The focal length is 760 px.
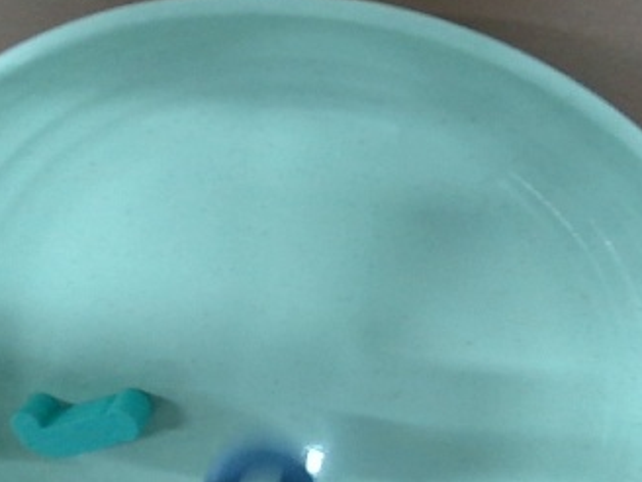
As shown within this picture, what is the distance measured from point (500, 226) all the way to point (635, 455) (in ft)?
0.205

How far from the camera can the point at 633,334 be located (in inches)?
6.19

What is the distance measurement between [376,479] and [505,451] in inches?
1.24

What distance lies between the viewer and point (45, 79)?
132 mm

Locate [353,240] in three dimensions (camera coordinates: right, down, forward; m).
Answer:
(0.007, 0.000, 0.158)

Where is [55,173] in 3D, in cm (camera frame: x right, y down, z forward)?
(-5.4, -1.4, 15.4)

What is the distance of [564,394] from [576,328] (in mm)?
17

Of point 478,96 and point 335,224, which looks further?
point 335,224

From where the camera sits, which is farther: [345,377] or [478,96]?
[345,377]

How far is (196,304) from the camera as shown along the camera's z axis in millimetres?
167

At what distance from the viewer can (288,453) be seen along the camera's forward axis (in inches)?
7.18

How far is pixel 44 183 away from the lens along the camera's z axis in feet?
0.510

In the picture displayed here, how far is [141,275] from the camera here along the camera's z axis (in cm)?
16.5

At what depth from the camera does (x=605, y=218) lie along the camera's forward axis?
5.69 inches

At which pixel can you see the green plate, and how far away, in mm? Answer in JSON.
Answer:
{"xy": [519, 216], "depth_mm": 151}

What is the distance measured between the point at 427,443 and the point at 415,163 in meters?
0.069

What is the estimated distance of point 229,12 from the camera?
0.119m

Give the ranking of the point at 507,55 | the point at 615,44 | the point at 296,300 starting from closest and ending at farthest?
the point at 507,55 < the point at 615,44 < the point at 296,300
